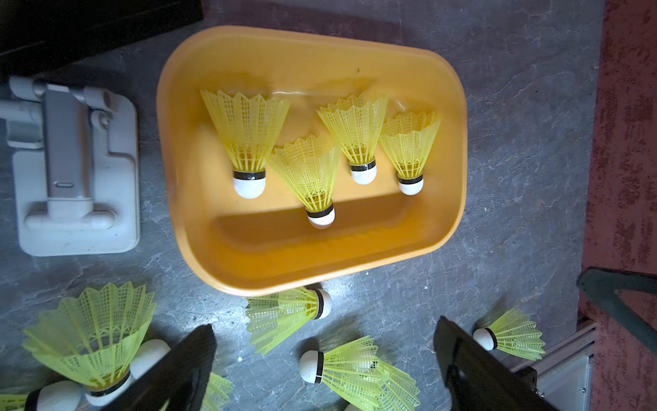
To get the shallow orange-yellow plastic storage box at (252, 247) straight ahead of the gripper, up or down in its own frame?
down
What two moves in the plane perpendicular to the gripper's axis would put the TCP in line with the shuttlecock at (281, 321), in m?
0.034 m left / 0.070 m down
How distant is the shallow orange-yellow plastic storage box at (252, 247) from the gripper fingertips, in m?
0.139 m
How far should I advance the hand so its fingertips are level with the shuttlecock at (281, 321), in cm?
6.0 cm
